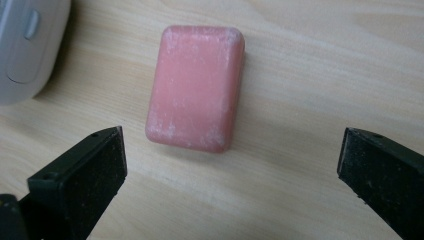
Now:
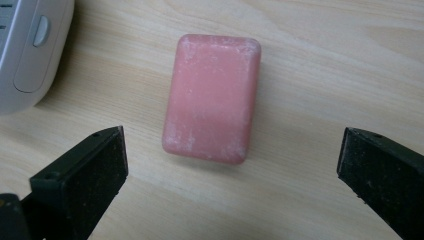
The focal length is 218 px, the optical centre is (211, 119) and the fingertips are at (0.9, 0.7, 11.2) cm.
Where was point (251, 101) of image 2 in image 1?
[231, 89]
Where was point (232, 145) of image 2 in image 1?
[210, 133]
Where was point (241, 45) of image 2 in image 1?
[221, 34]
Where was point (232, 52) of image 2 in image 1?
[212, 41]
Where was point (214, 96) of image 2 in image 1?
[194, 85]
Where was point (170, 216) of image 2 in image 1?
[156, 205]
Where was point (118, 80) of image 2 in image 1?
[111, 73]
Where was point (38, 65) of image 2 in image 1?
[31, 57]
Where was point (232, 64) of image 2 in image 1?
[212, 53]
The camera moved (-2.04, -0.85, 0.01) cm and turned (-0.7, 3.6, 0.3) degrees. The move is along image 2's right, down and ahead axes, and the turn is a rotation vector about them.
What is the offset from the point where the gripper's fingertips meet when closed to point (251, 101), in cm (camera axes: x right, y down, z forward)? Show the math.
In image 1: (231, 89)
Lens distortion: small
Corrected for the turn = (231, 89) rotated by (0.7, -3.6, -0.3) degrees = (217, 86)
Parallax in x = 217 - 251 = -34 px
Pixels from centre = 217 - 211 = 6 px
Depth = (focal length · move right - pixels from centre · move ahead) / parallax = (218 · (-2.04) - 6 · 0.01) / (-34) = (-444.72 - 0.06) / (-34) = -444.78 / (-34) = 13.1 cm
Right of the camera = (x - centre x) · depth / focal length = (251 - 211) · 13.1 / 218 = 2.4 cm
Down from the camera = (y - centre y) · depth / focal length = (101 - 119) · 13.1 / 218 = -1.1 cm
Offset = (right, down, depth) - fingertips = (2.4, -1.1, 13.1) - (0.9, 0.7, 11.2) = (1.5, -1.8, 1.9) cm
Between the fingers? no
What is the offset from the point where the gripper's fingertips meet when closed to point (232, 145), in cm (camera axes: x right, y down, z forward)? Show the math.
In image 1: (210, 133)
Lens distortion: small
Corrected for the turn = (210, 133) rotated by (0.7, -3.6, -0.3) degrees = (196, 130)
Parallax in x = 196 - 232 = -36 px
Pixels from centre = 196 - 211 = -15 px
Depth = (focal length · move right - pixels from centre · move ahead) / parallax = (218 · (-2.04) - (-15) · 0.01) / (-36) = (-444.72 - (-0.15)) / (-36) = -444.57 / (-36) = 12.3 cm
Right of the camera = (x - centre x) · depth / focal length = (232 - 211) · 12.3 / 218 = 1.2 cm
Down from the camera = (y - centre y) · depth / focal length = (145 - 119) · 12.3 / 218 = 1.5 cm
Offset = (right, down, depth) - fingertips = (1.2, 1.5, 12.3) - (0.9, 0.7, 11.2) = (0.3, 0.8, 1.1) cm
Between the fingers? maybe
